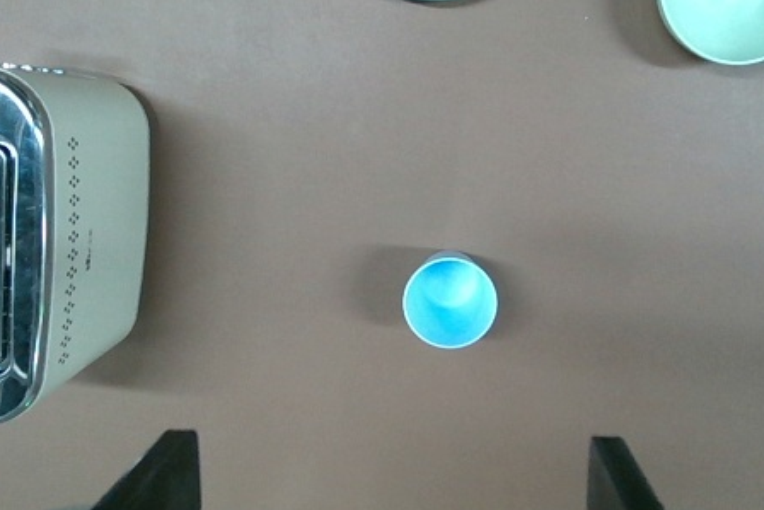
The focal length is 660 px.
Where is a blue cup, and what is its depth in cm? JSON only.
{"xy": [451, 301], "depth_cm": 62.4}
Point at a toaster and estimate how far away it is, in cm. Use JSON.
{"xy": [7, 243], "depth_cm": 44.1}
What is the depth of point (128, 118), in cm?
55.2
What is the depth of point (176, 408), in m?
0.65
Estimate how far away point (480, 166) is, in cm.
61.1
